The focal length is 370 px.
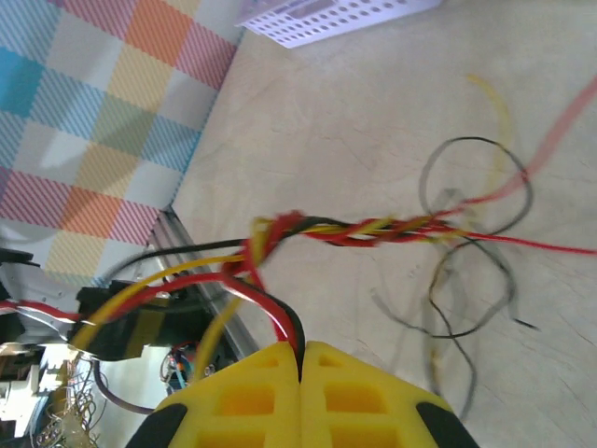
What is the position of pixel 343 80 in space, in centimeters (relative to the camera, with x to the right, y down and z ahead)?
(5.3, -15.5, 39.1)

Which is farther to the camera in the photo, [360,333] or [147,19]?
[147,19]

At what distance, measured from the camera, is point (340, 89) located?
39.2 centimetres

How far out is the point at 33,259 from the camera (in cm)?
65.5

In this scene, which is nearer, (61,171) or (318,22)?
(318,22)

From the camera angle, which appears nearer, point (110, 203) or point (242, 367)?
point (242, 367)

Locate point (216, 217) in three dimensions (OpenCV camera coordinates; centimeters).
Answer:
(-11.4, -1.1, 54.0)

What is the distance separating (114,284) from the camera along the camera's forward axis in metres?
0.43

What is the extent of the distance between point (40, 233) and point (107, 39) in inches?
13.88

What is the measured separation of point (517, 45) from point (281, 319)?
272 mm

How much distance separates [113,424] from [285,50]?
696mm

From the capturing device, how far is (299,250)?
37.9cm

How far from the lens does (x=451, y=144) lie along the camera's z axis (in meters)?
0.28

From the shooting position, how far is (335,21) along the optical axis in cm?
38.2

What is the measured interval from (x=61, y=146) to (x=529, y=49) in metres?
0.66

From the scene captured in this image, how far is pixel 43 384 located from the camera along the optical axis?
1114mm

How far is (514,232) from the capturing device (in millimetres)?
226

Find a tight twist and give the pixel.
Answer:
(373, 229)
